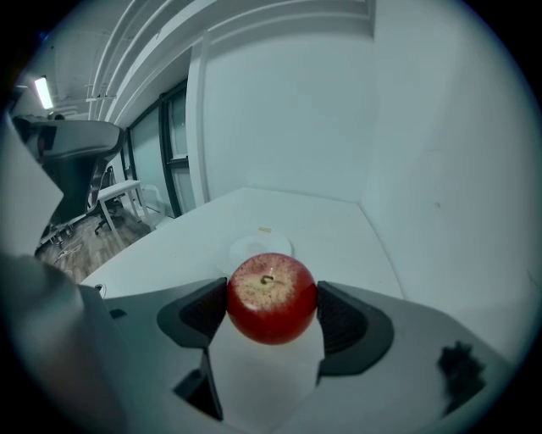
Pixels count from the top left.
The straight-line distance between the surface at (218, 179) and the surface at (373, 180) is 31.9 inches.
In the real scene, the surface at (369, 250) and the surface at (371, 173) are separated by 13.3 inches, point to point.
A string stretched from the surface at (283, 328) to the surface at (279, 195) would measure 20.7 inches.
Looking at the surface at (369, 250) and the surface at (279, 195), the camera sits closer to the surface at (369, 250).
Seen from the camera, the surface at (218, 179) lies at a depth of 29.7 inches.
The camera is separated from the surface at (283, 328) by 2.4 inches.
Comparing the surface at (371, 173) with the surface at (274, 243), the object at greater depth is the surface at (371, 173).
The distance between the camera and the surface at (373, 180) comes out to 15.0 inches.
